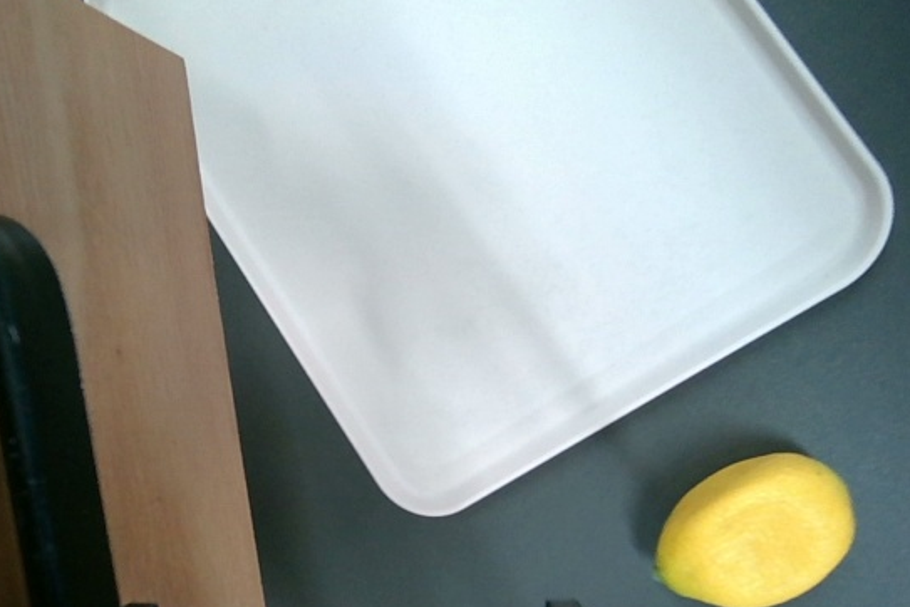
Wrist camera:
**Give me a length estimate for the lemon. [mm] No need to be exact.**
Around 85 millimetres, longest side.

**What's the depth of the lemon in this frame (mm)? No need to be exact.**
Estimated at 272 millimetres.

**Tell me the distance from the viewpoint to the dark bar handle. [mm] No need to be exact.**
Maybe 98 millimetres.

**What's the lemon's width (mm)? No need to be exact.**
Looks like 60 millimetres.

